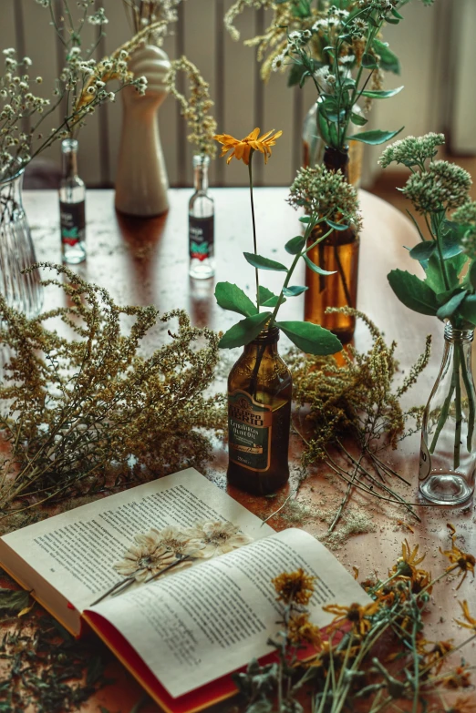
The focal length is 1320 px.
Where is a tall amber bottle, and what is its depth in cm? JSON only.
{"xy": [336, 261], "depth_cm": 155.6}
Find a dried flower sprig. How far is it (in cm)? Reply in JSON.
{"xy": [356, 412], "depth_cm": 143.5}
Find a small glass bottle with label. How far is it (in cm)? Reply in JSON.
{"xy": [260, 416], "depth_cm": 129.2}
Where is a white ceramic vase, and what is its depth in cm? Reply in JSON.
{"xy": [142, 139], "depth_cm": 201.3}
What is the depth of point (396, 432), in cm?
143.0
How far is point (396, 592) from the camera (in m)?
1.191
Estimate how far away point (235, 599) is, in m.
1.165
